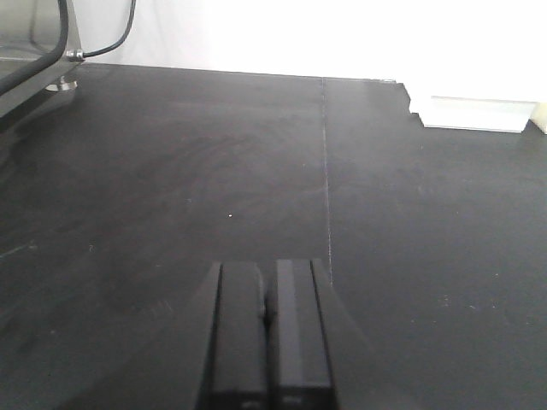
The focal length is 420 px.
Find the black table. Give the pixel, then the depth in inches.
(171, 171), 18 inches
Along the viewing direction, how far away is the spot at (418, 259) in inches? No need to be exact.
14 inches
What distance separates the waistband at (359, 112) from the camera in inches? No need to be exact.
I'd need a view that shows the waistband, and this one doesn't.
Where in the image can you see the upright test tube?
No upright test tube in view, so I can't say.
